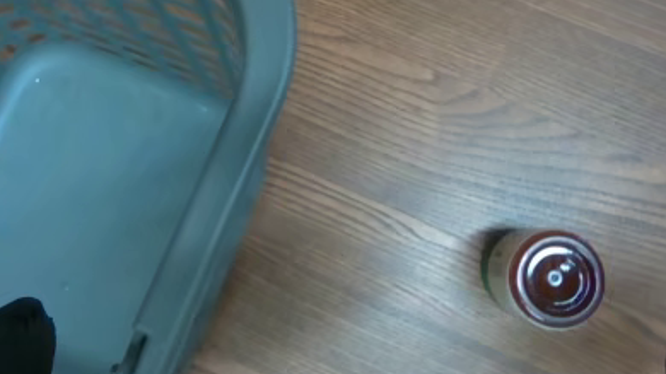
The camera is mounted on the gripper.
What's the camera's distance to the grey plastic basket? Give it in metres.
~0.415 m

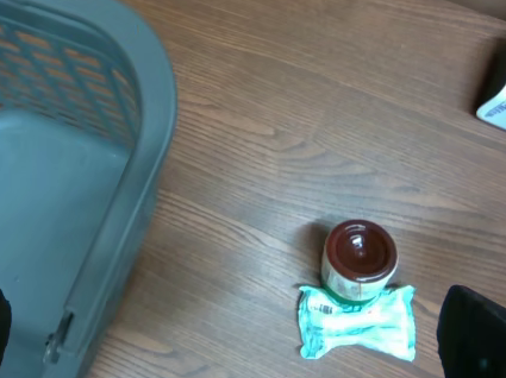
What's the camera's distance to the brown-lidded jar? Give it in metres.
~0.363 m

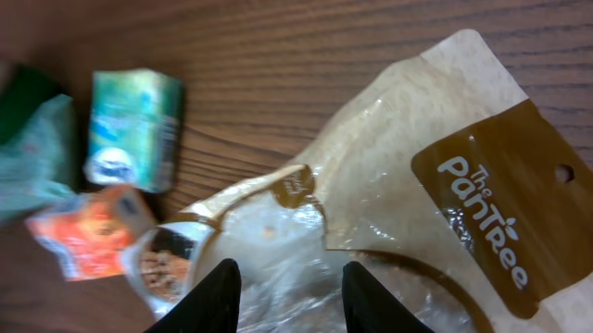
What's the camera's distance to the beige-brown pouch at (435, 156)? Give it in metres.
~0.122 m

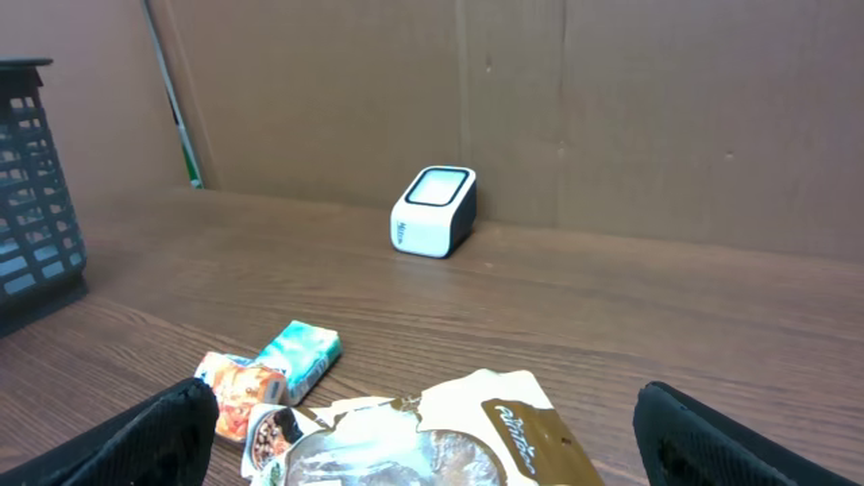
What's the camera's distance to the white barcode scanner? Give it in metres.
~0.560 m

